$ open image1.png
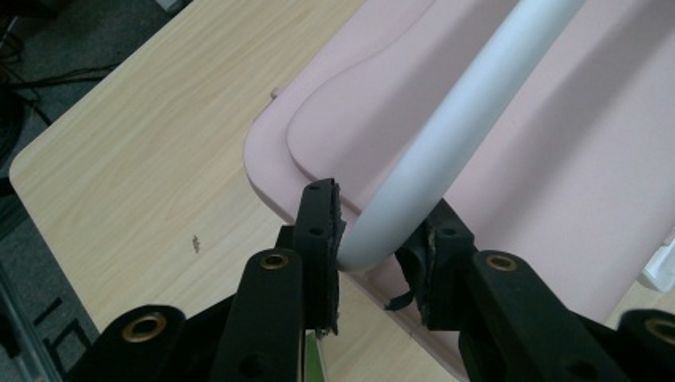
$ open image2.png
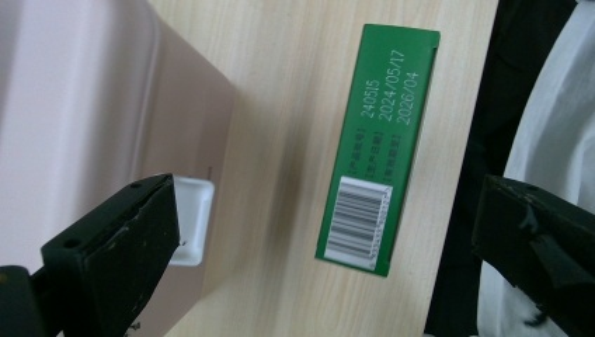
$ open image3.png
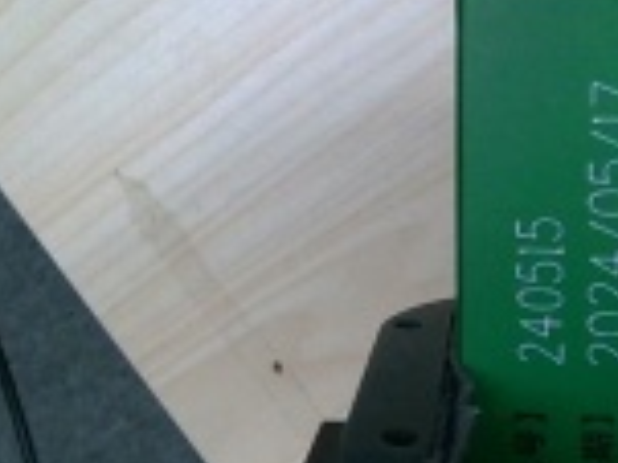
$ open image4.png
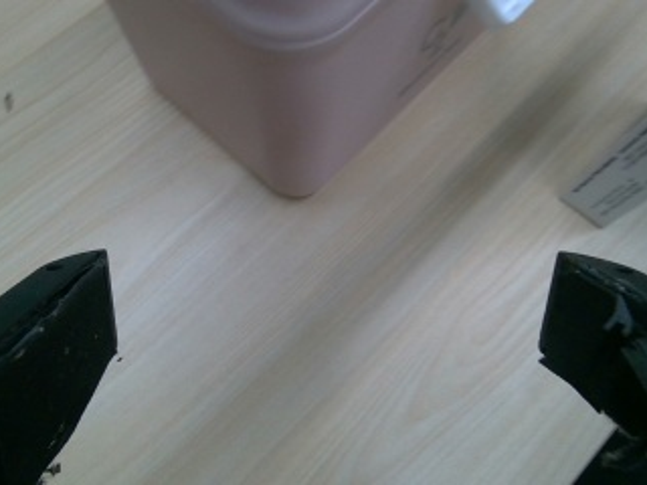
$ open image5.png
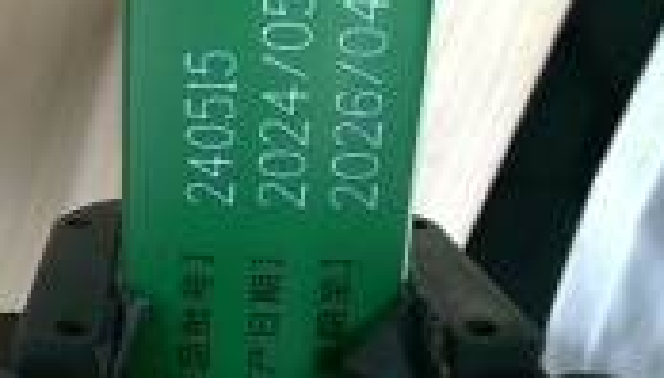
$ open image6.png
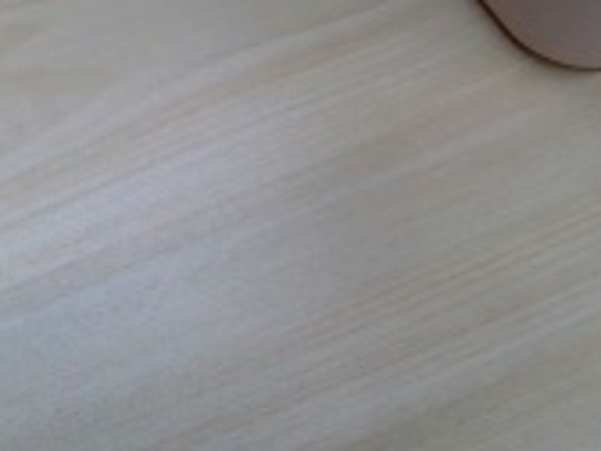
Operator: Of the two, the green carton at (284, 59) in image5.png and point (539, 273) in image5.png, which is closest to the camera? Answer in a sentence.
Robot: The nearer one is the green carton at (284, 59) in image5.png.
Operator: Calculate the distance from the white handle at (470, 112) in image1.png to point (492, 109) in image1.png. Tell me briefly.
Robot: Roughly 0.6 cm in a straight line.
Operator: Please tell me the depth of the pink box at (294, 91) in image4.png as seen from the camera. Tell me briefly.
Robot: Looks like 15.9 cm.
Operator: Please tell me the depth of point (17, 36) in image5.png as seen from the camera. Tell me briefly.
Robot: About 23.1 cm.
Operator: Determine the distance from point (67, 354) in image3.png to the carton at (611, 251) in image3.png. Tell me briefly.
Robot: 96.6 cm or so.
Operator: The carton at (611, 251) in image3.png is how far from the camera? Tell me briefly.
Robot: Around 8.4 cm.
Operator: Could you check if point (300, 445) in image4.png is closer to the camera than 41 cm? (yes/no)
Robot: yes
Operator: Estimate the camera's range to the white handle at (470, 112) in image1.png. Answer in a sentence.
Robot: The depth is 7.5 cm.
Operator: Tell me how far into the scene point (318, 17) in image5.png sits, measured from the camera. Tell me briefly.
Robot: Looks like 7.8 cm.
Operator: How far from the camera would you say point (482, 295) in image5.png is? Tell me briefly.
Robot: Maybe 8.9 cm.
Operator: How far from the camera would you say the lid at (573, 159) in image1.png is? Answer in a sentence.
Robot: The lid at (573, 159) in image1.png sits about 13.5 cm away.
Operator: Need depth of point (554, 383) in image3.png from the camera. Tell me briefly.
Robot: Roughly 8.7 cm from the viewpoint.
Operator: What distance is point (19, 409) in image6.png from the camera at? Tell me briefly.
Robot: Roughly 14.8 cm.
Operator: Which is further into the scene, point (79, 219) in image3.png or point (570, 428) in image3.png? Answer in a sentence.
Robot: The more distant is point (79, 219) in image3.png.
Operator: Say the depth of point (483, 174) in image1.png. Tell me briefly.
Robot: 13.5 cm, roughly.
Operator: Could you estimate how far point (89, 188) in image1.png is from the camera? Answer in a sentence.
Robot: The camera is 33.8 cm from point (89, 188) in image1.png.
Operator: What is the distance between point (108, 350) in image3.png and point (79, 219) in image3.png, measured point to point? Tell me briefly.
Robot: Estimated: 74.4 cm.
